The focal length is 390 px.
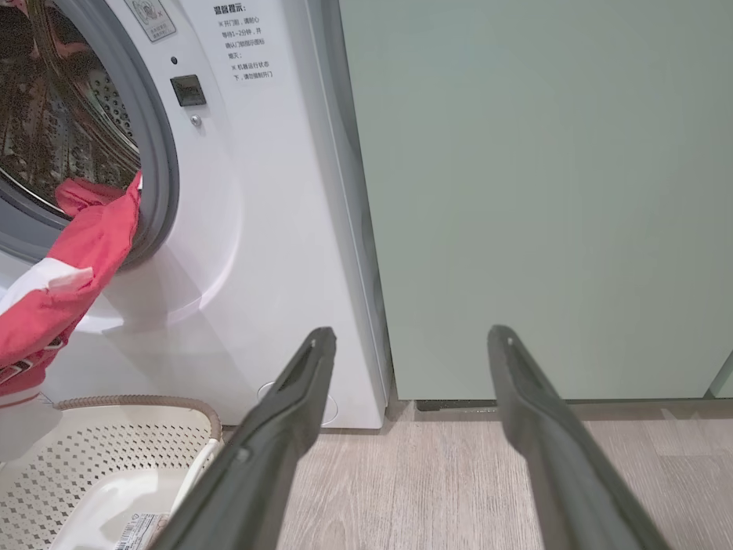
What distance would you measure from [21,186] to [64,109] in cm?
11.9

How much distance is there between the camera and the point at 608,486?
54mm

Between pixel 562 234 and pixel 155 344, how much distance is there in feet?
1.685

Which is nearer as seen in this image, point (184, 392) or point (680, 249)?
point (680, 249)

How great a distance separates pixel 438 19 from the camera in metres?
0.284

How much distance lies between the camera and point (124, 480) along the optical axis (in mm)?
606

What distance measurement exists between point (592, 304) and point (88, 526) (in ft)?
2.478

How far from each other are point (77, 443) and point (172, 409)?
0.604 ft

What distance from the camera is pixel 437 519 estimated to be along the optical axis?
0.484 meters

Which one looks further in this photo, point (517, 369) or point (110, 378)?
point (110, 378)

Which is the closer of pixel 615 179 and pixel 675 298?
pixel 615 179

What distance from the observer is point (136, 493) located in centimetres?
58.6

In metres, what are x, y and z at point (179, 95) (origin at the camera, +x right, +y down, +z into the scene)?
(-0.156, -0.151, 0.352)

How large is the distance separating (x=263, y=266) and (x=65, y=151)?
1.300 ft

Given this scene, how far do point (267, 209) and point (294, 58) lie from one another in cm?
13.2

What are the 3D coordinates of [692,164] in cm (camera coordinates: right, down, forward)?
(28.3, -9.8, 30.6)

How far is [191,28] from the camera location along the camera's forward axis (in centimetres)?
31.5

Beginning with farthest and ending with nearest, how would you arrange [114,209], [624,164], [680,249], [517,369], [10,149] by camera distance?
1. [10,149]
2. [114,209]
3. [680,249]
4. [624,164]
5. [517,369]

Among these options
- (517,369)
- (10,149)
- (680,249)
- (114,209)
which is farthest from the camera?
(10,149)

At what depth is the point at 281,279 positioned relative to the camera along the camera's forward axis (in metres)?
0.428

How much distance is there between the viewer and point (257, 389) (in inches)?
22.02

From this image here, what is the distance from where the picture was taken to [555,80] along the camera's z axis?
29.2 centimetres

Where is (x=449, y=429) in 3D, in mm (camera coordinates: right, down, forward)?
(135, 252, 594)
